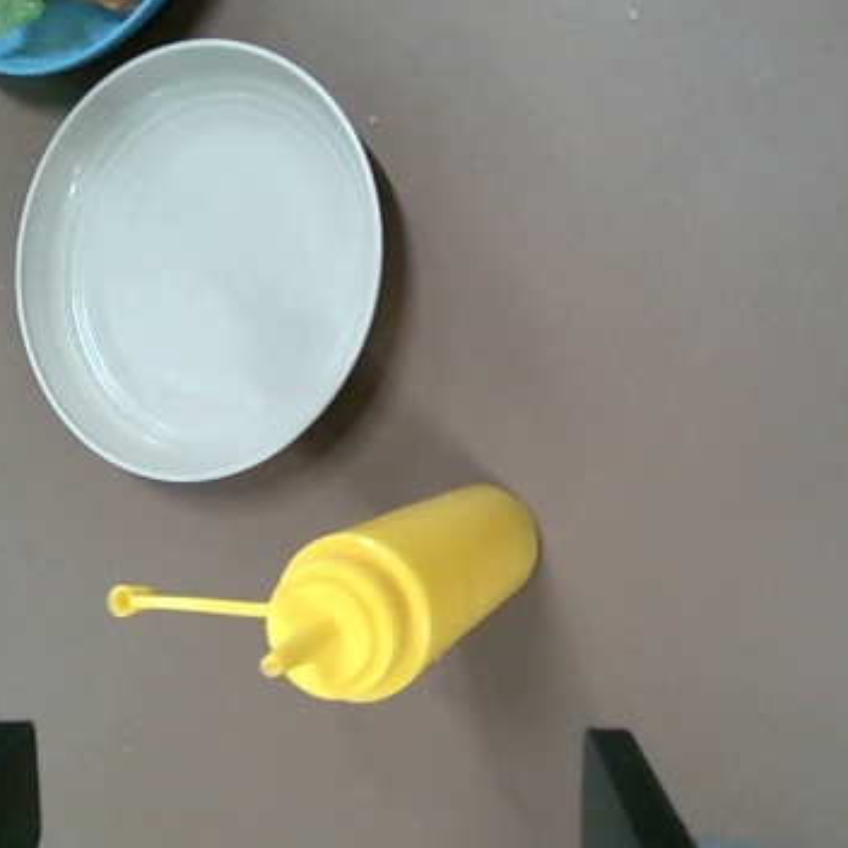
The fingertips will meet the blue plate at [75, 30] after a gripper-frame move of 14cm left, 21cm up and 33cm forward.
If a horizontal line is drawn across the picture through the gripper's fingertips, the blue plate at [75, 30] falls above it.
